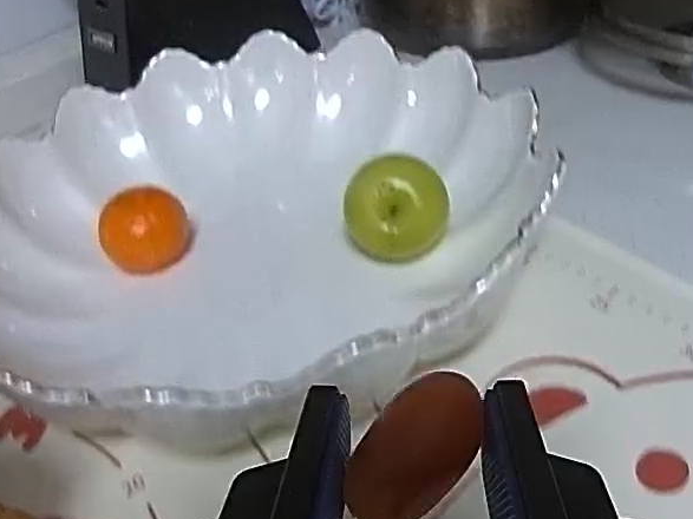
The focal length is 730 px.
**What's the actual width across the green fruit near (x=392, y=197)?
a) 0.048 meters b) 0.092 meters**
a) 0.048 meters

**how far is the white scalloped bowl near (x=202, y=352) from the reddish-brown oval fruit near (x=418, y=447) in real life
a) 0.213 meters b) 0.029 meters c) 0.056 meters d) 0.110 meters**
a) 0.213 meters

